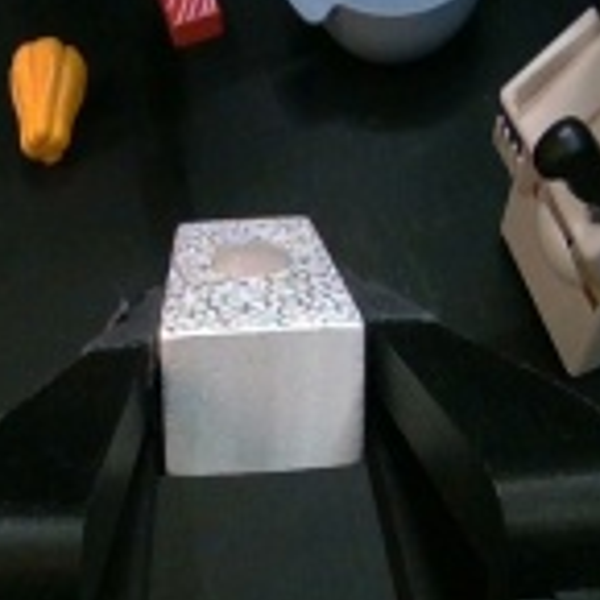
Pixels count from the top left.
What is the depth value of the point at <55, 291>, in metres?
Roughly 0.40 metres.
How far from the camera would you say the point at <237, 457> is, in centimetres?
Roughly 10 centimetres.
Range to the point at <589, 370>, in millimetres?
Roughly 350 millimetres.
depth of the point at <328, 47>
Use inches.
Roughly 18 inches.
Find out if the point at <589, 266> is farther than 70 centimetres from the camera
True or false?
False.
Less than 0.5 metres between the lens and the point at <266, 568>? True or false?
True.
